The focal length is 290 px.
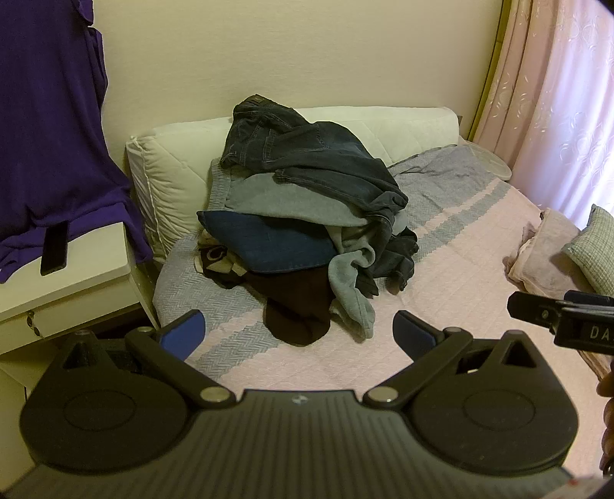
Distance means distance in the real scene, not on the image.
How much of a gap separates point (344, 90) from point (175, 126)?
671 millimetres

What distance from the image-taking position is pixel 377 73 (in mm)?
1005

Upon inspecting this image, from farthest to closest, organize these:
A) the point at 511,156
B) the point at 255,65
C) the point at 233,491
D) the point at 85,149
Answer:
the point at 511,156 > the point at 255,65 > the point at 85,149 > the point at 233,491

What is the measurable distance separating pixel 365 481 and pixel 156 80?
2.898 feet

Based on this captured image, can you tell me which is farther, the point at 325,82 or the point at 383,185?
the point at 325,82

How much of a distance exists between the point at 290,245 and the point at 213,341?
25.9 cm

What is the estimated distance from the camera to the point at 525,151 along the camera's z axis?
140.8 centimetres

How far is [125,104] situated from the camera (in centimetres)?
58.3

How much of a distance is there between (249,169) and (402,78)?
977mm

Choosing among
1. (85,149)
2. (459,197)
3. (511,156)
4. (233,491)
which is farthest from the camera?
(511,156)

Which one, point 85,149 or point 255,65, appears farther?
point 255,65

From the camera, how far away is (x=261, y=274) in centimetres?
61.1

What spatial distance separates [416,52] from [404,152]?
1.825 feet

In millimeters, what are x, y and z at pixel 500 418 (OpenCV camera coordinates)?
(43, 36, 46)

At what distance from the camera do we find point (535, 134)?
4.244 feet

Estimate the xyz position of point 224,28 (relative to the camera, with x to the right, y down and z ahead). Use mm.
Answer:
(-243, -663, 598)

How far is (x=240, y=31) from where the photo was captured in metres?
0.631

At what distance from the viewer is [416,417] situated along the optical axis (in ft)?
0.174

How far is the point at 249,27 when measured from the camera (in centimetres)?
63.5

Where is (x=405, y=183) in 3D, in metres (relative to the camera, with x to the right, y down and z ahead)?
(0.364, -0.283, 1.014)

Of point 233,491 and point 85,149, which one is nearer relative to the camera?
point 233,491

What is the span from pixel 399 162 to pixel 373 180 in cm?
53.8

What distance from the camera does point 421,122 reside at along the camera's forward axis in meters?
1.121
